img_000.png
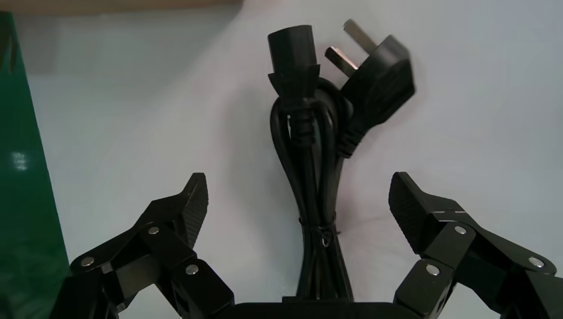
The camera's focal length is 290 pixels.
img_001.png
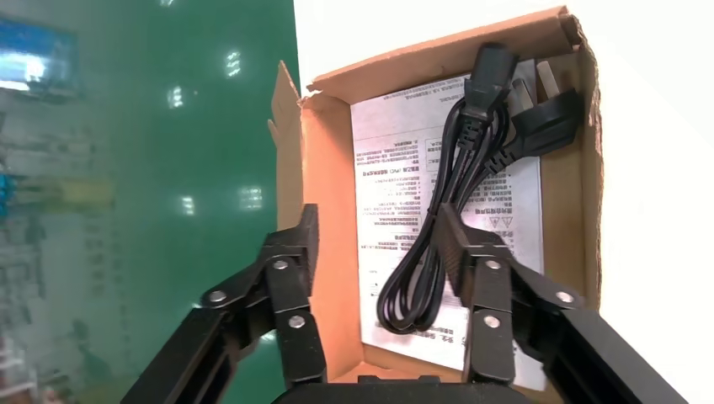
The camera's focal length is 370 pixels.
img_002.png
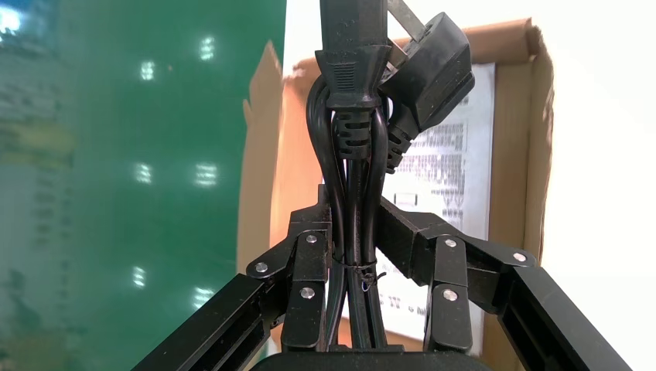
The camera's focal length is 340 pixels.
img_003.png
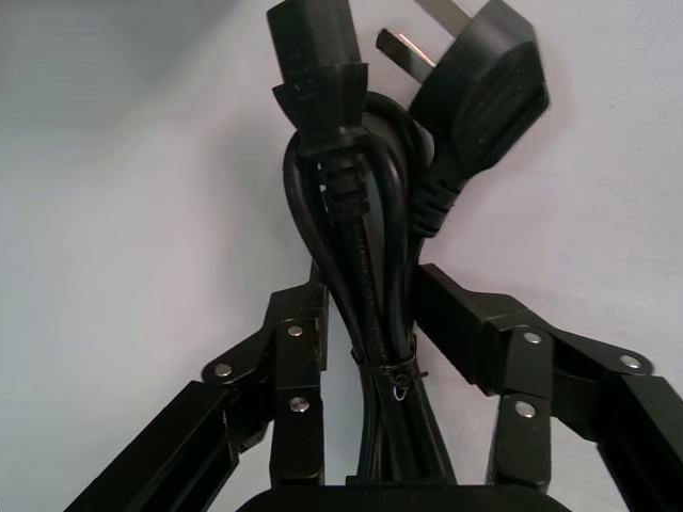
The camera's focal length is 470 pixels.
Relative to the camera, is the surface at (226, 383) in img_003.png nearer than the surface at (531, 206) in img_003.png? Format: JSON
{"result": true}
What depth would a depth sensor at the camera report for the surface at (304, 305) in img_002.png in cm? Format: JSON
{"result_cm": 9.1}
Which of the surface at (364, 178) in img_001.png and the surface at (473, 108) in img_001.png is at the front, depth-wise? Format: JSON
{"result": "surface at (473, 108) in img_001.png"}
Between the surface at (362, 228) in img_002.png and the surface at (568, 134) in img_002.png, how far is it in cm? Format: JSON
{"result_cm": 17.3}
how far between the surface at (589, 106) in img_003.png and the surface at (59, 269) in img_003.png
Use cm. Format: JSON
{"result_cm": 25.9}
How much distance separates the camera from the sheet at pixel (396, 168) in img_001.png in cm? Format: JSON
{"result_cm": 26.6}
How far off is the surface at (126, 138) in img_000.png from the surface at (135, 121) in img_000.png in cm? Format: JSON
{"result_cm": 2.2}
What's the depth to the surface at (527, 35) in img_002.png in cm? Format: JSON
{"result_cm": 20.5}
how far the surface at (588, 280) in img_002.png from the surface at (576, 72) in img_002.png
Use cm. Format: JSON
{"result_cm": 13.6}
